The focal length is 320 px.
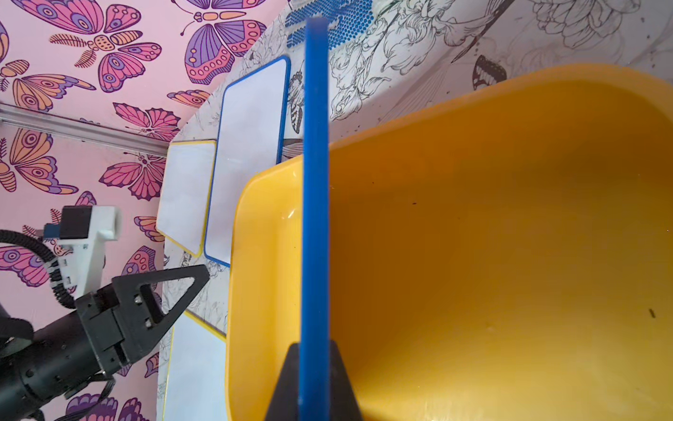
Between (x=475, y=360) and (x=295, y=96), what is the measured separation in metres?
0.341

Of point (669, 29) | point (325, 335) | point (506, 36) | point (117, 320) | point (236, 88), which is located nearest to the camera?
point (325, 335)

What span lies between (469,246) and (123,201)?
0.830 metres

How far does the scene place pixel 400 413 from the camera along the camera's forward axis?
0.910ft

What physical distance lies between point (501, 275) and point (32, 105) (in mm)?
918

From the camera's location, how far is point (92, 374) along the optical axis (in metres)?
0.281

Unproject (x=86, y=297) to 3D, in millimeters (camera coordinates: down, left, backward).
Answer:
(67, 208, -256)

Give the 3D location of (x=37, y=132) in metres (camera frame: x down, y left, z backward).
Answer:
(-0.168, 0.692, -0.670)

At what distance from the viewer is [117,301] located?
27.4 centimetres

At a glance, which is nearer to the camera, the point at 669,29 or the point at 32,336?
the point at 669,29

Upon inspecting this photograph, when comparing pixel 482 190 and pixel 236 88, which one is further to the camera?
pixel 236 88

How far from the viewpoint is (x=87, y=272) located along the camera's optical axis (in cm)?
28.2

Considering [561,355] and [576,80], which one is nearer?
[576,80]

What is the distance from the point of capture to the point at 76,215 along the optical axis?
0.288 m

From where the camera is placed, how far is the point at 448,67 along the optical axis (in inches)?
10.56

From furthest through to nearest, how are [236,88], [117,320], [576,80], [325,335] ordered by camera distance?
[236,88], [117,320], [576,80], [325,335]

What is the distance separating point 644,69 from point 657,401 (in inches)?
6.35

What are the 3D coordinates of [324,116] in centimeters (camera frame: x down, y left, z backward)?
(-2.0, 0.3, -7.1)

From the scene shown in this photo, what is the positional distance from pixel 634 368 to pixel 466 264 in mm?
93

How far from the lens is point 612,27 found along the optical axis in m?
0.197

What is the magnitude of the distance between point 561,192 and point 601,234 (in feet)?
0.095

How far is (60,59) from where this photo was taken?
532mm

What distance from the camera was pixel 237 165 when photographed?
523mm
